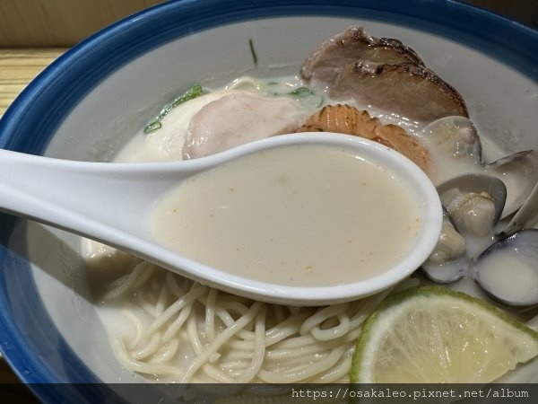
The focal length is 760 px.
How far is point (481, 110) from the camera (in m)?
0.28
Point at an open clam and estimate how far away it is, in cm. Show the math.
Location: (446, 256)
Opposite edges: (442, 283), (446, 210)
Apparent span = √((446 - 442)² + (283 - 210)²) = 73 px
Physical span ≈ 2.3 cm
Distance from the camera = focal length · physical span / apparent span = 760 · 2.3 / 73 = 23.9 cm
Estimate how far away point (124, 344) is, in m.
0.24
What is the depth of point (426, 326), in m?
0.23
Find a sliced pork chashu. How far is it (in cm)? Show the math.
Location: (380, 77)
Opposite edges: (312, 54), (466, 108)
Apparent span = √((466 - 312)² + (108 - 54)²) = 163 px
Physical span ≈ 6.1 cm
Distance from the camera = focal length · physical span / apparent span = 760 · 6.1 / 163 = 28.4 cm
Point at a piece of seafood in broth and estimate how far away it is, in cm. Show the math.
Location: (367, 130)
Opposite edges: (314, 113), (429, 154)
Apparent span = √((429 - 314)² + (154 - 113)²) = 122 px
Physical span ≈ 4.3 cm
Distance from the camera = focal length · physical span / apparent span = 760 · 4.3 / 122 = 26.8 cm
